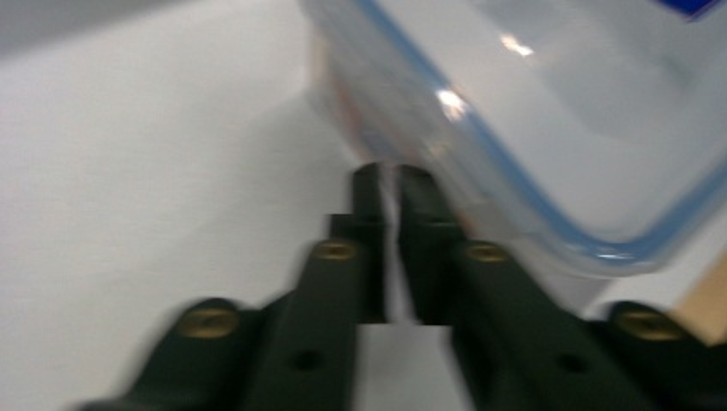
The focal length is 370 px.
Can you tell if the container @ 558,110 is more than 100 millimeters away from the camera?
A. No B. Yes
B
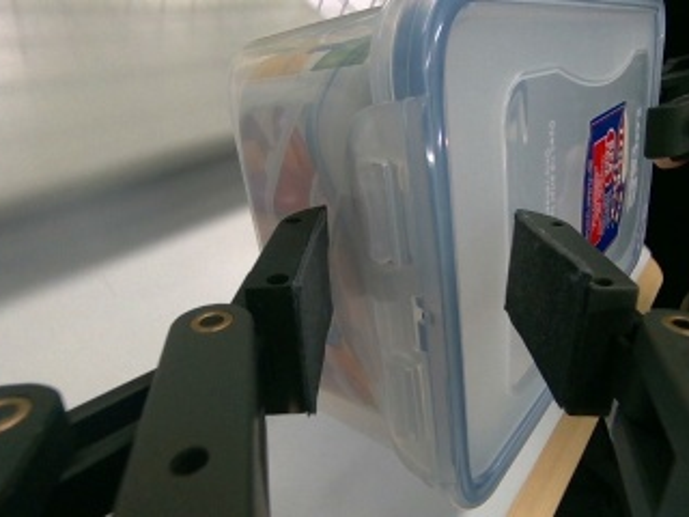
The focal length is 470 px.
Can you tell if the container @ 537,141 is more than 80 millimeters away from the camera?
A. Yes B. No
A
